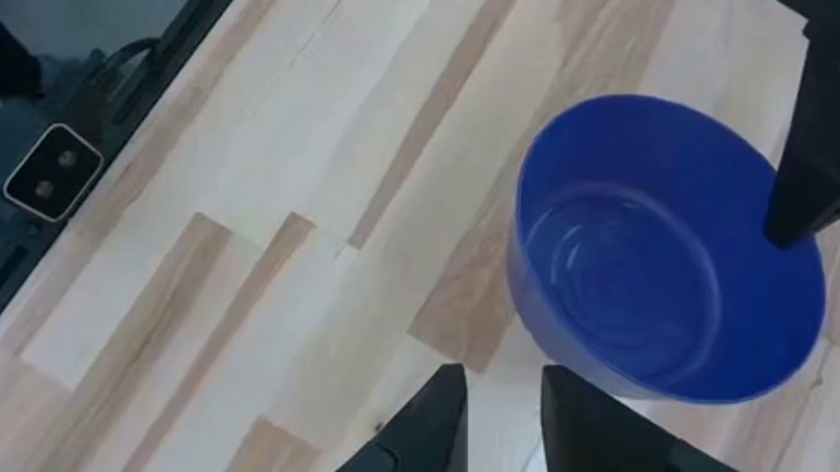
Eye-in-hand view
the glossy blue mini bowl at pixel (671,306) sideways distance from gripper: 7.7 centimeters to the right.
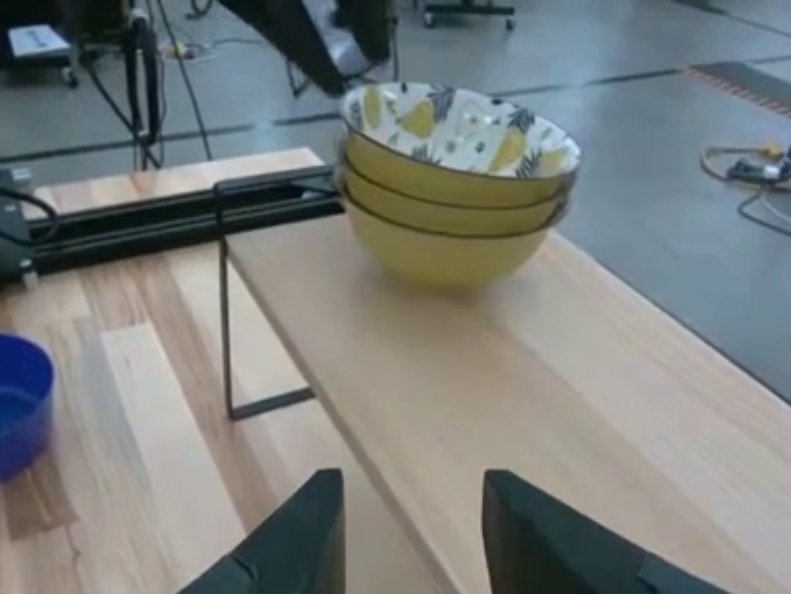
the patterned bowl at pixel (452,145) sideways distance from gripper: 4.5 centimeters to the right.
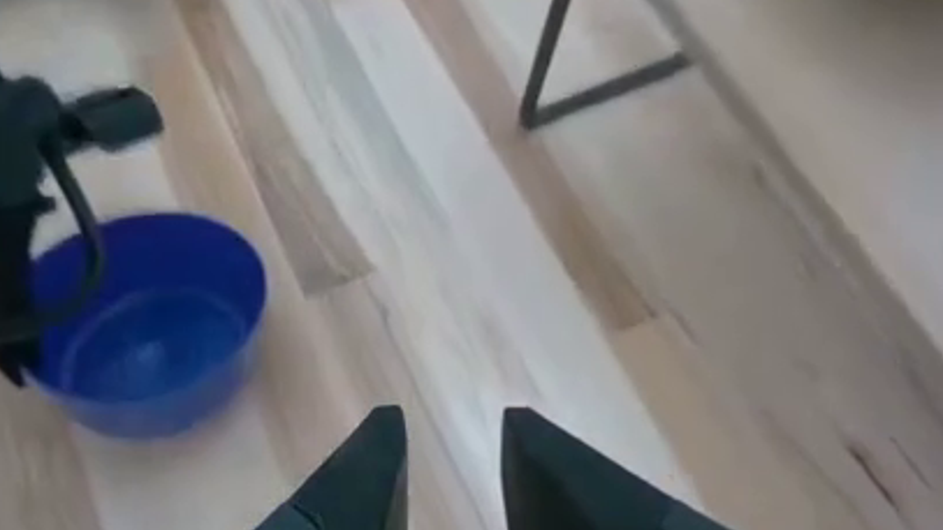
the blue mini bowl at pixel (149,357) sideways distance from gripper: 12.6 centimeters to the left.
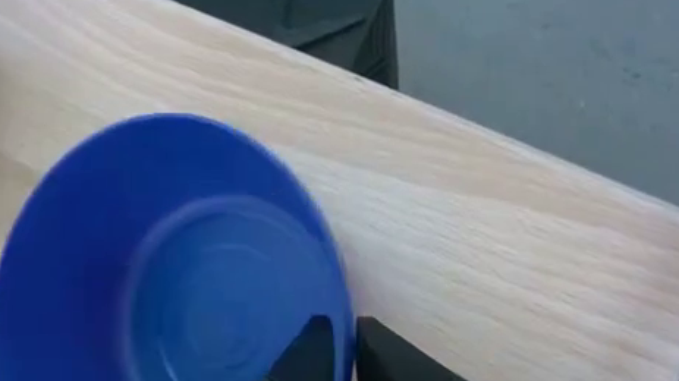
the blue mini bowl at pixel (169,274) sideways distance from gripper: 5.1 centimeters to the left.
